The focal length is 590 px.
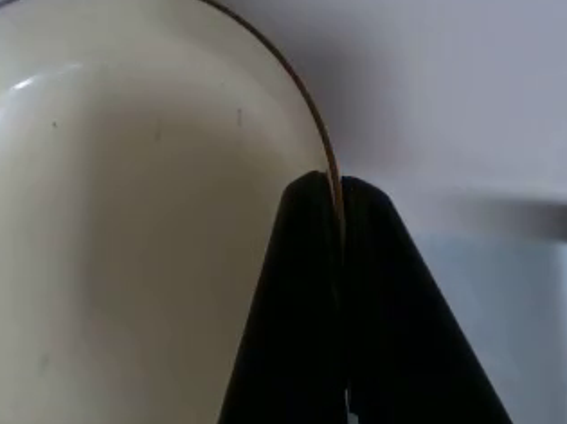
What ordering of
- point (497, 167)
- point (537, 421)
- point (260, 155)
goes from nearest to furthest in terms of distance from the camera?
point (260, 155), point (497, 167), point (537, 421)

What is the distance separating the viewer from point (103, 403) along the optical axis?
0.158 m

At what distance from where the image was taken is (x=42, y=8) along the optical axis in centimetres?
16.1

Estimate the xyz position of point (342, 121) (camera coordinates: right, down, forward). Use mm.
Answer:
(25, -38, 246)

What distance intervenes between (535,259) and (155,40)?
0.556m

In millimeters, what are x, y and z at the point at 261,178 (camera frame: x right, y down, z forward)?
(-6, -9, 155)

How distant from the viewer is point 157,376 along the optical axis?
158mm

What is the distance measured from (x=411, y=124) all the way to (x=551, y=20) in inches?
2.72

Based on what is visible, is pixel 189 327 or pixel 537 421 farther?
pixel 537 421

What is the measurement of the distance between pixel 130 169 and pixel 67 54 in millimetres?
38

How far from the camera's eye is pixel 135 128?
0.168m

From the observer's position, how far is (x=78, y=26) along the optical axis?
6.42 inches

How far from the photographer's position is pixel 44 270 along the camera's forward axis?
0.171 meters

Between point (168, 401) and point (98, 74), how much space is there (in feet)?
0.308

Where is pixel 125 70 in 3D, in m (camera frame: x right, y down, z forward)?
(-0.045, -0.040, 0.167)

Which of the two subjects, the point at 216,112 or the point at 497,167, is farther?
the point at 497,167

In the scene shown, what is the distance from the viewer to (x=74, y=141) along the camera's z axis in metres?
0.172

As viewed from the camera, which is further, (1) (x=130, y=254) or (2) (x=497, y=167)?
(2) (x=497, y=167)

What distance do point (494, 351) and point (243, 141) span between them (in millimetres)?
542

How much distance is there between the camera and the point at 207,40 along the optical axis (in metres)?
0.152

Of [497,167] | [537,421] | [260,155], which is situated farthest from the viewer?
[537,421]

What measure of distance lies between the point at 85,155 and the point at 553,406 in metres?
0.589

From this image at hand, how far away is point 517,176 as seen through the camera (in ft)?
0.755
